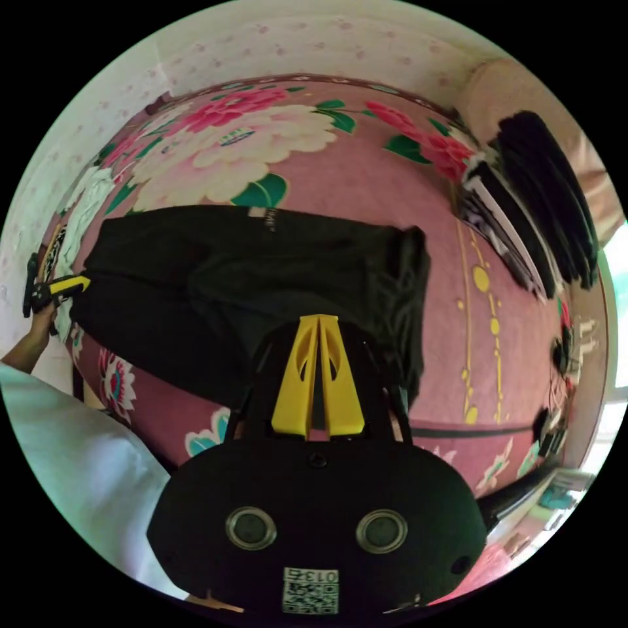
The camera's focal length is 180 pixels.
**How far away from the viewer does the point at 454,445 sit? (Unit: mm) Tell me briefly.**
The point at 454,445 lies at roughly 244 millimeters from the camera.

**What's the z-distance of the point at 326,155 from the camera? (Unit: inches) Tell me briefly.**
The range from the camera to the point at 326,155 is 14.1 inches.

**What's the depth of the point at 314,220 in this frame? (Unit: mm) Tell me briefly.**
The point at 314,220 sits 301 millimeters from the camera.

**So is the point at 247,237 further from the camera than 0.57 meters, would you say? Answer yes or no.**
No

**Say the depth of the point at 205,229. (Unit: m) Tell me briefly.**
The camera is separated from the point at 205,229 by 0.296 meters.

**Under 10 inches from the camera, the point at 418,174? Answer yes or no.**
No

